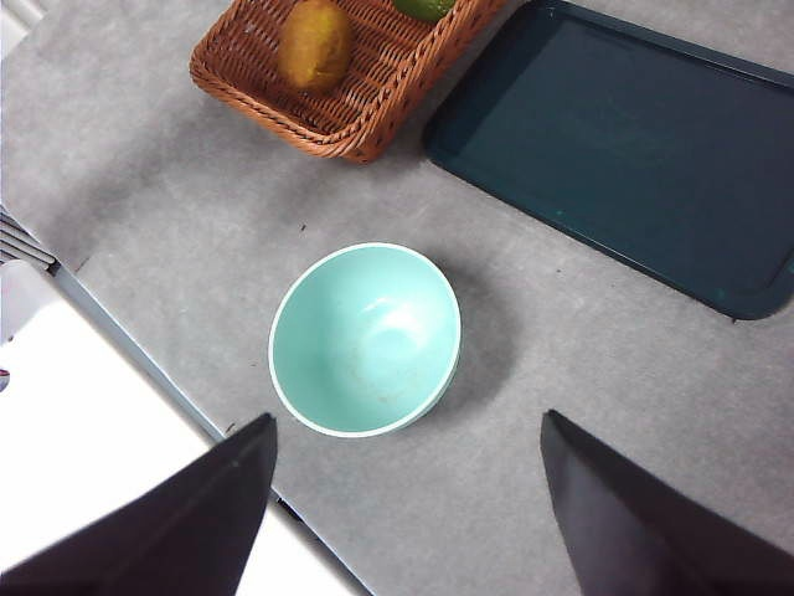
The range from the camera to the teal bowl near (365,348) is 38.1 centimetres.
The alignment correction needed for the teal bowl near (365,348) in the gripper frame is 2.9 centimetres left and 9.9 centimetres down.
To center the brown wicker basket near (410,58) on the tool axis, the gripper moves 0.2 centimetres right and 8.5 centimetres up.
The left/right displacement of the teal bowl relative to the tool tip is 2.9 centimetres left.
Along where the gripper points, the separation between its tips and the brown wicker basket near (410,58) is 31.4 centimetres.
